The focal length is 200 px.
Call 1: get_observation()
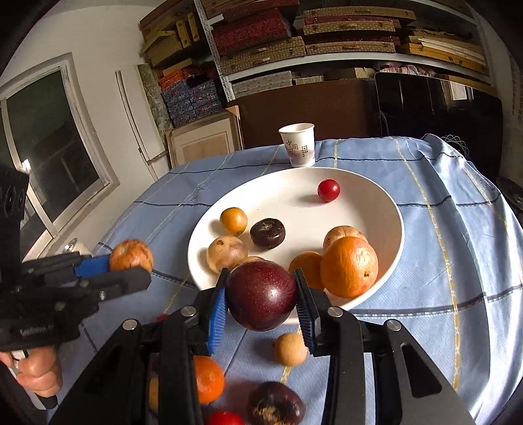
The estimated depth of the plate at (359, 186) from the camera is 0.258m.
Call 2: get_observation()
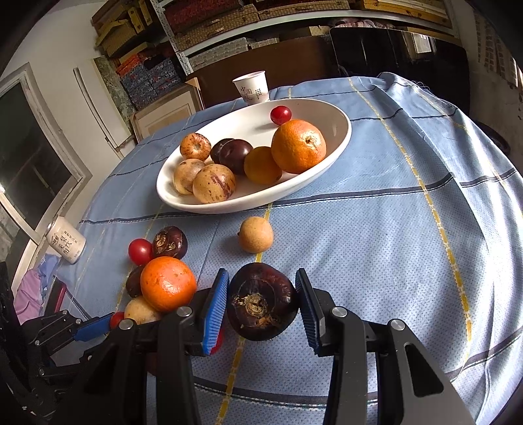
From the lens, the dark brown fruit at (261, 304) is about 0.102m away.
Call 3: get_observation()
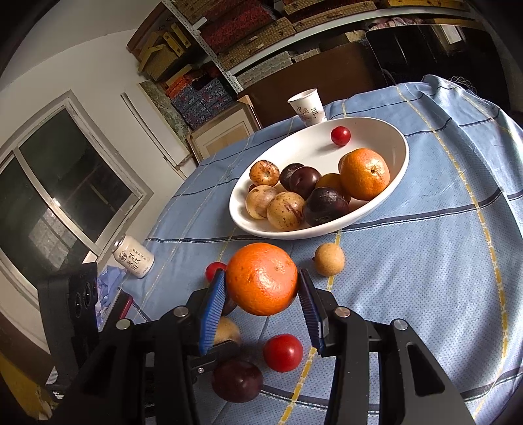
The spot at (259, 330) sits 0.167m from the camera.
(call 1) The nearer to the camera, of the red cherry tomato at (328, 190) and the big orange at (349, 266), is the big orange.
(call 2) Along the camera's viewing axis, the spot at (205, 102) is 1.116m out.
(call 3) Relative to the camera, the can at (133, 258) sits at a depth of 0.344m.
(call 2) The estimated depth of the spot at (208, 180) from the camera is 0.182m.
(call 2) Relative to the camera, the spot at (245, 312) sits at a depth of 0.102m.
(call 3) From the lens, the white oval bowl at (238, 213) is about 0.266m away.
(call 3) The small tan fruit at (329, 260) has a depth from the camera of 0.156m.
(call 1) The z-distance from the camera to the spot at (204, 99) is 1.243m.
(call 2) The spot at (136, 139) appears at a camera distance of 1.266m.
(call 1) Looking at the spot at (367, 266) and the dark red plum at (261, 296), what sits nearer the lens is the dark red plum at (261, 296).
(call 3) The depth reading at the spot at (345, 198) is 0.182m.
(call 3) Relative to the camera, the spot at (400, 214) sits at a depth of 0.165m.
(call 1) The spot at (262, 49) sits 0.855m from the camera.
